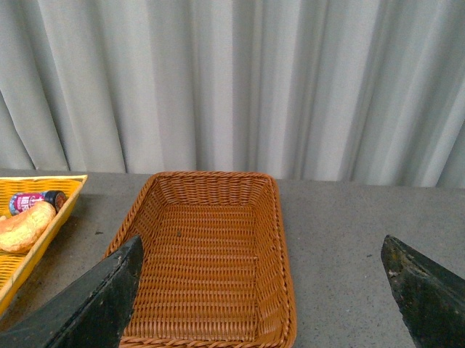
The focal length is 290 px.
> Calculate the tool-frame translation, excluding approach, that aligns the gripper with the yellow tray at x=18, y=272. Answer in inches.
left by 11.5 in; down by 9.0 in
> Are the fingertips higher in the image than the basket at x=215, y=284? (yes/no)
yes
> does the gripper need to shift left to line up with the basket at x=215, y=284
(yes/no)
yes
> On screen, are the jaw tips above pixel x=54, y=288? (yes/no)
yes
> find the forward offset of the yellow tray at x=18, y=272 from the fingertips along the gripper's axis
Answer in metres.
0.187 m
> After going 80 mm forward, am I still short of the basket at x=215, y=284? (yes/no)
yes
